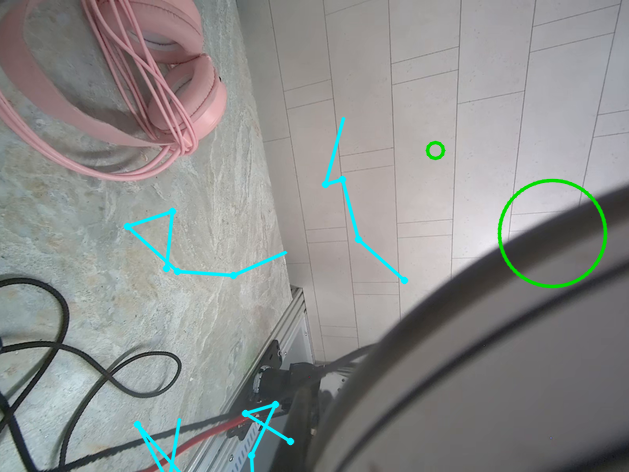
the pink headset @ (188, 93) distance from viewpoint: 0.314 metres
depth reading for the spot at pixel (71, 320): 0.252 metres
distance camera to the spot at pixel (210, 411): 0.419 metres
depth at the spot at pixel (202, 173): 0.442 metres
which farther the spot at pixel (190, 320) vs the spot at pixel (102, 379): the spot at pixel (190, 320)
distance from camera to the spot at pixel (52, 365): 0.235 metres
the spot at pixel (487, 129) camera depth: 0.579 metres
